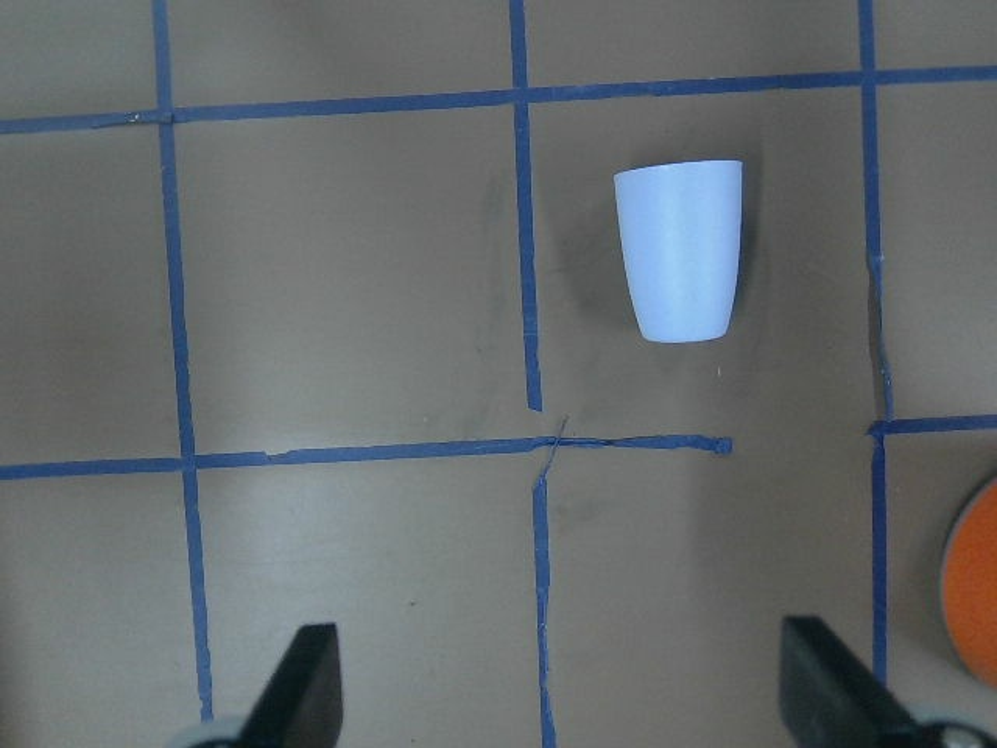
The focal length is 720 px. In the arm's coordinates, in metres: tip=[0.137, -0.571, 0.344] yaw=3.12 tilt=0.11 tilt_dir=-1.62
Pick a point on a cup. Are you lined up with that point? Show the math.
Cup: at (676, 209)
Where the gripper would land: (523, 460)
Error right in the picture ≈ 0.094 m
Error up in the picture ≈ 0.156 m
Picture right, in the arm's axes = (cos(yaw), sin(yaw)) = (cos(3.12), sin(3.12)) = (-1.000, 0.022)
Picture up, in the arm's axes = (-sin(yaw), cos(yaw)) = (-0.022, -1.000)
Move = error right × picture right + error up × picture up = 0.094 × (-1.000, 0.022) + 0.156 × (-0.022, -1.000) = (-0.097, -0.154) m
Target = tip + move = (0.137, -0.571) + (-0.097, -0.154) = (0.040, -0.725) m
Distance to move = √((-0.097)² + (-0.154)²) = 0.182 m
Lined up (within 0.02 m)? 0.182 ≥ 0.02, so no
